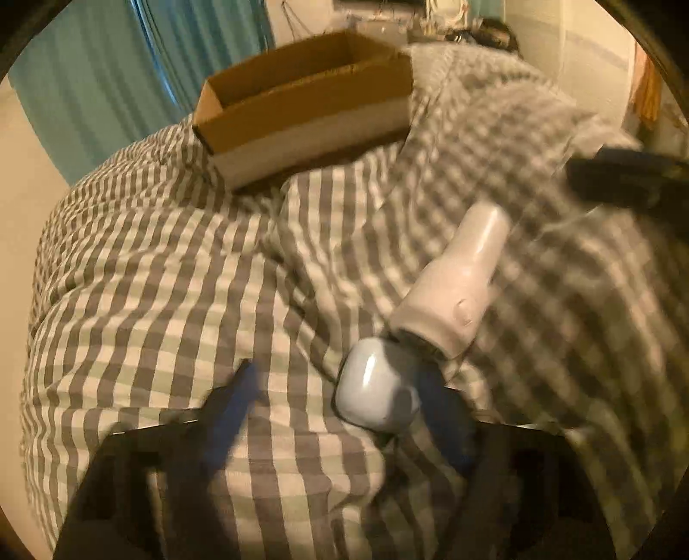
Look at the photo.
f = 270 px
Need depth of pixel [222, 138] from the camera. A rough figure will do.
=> about 0.19 m
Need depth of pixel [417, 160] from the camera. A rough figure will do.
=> about 0.21 m
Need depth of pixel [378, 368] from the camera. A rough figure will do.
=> about 0.12 m
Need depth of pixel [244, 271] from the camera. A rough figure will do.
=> about 0.16 m
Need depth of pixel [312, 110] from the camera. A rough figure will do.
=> about 0.19 m
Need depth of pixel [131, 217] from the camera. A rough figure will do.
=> about 0.17 m
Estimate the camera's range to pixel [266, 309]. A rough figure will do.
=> about 0.14 m
